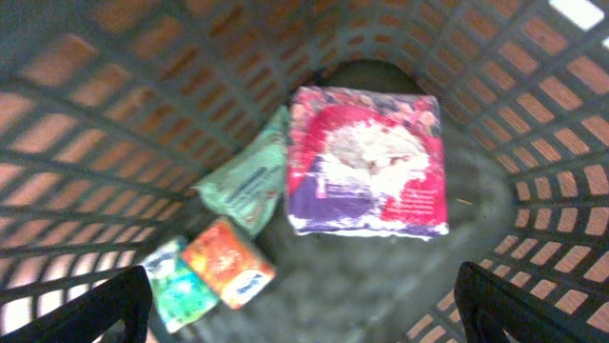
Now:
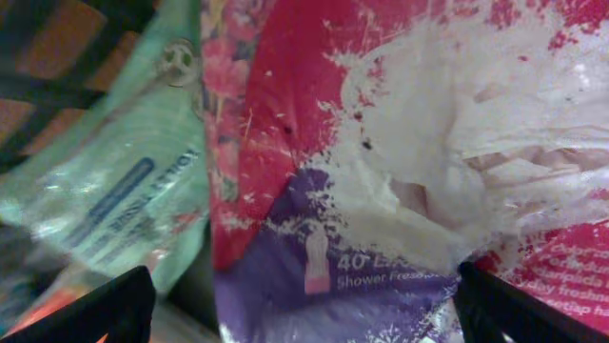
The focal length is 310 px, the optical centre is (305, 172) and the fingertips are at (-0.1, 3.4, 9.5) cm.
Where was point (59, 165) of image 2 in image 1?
[231, 169]
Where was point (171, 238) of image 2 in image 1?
[266, 201]
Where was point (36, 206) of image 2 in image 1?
[220, 185]
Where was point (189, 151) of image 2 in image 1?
[278, 165]
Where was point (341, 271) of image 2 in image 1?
[329, 191]
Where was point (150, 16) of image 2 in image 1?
[266, 123]
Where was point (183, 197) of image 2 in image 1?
[272, 184]
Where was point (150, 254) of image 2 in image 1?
[257, 207]
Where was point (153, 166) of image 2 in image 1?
[266, 170]
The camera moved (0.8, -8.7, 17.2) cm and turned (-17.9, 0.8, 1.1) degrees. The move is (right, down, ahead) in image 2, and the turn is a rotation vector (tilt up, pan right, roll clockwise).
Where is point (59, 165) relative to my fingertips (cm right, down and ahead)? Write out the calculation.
Match in image 1: (231, 169)
Lens distortion: small
Corrected for the turn = (231, 169) rotated by (17.9, -0.8, -1.1) degrees = (221, 70)
Parallax in x = 221 - 59 = 162 px
Pixels from centre = 221 - 305 = -84 px
Depth = (focal length * move right - pixels from centre * move ahead) / parallax = (310 * 0.8 - (-84) * 17.2) / 162 = (248 - (-1444.8)) / 162 = 1692.8 / 162 = 10.4 cm
Right of the camera: about -8.4 cm
Down from the camera: about -0.2 cm
From the fingertips = (right, down, depth) - fingertips = (-8.4, -0.2, 10.4) - (-0.1, 3.4, 9.5) = (-8.3, -3.6, 0.9) cm
Would closing now pinch that exact spot? no
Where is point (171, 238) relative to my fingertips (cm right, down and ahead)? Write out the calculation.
Match in image 1: (266, 201)
Lens distortion: small
Corrected for the turn = (266, 201) rotated by (17.9, -0.8, -1.1) degrees = (260, 104)
Parallax in y = 104 - 238 = -134 px
Pixels from centre = 104 - 172 = -68 px
Depth = (focal length * move down - pixels from centre * move ahead) / parallax = (310 * (-8.7) - (-68) * 17.2) / (-134) = (-2697 - (-1169.6)) / (-134) = -1527.4 / (-134) = 11.4 cm
Right of the camera = (x - centre x) * depth / focal length = (171 - 305) * 11.4 / 310 = -4.9 cm
Down from the camera = (y - centre y) * depth / focal length = (238 - 172) * 11.4 / 310 = 2.4 cm
From the fingertips = (right, down, depth) - fingertips = (-4.9, 2.4, 11.4) - (-0.1, 3.4, 9.5) = (-4.8, -1.0, 1.9) cm
Would closing now pinch that exact spot? no
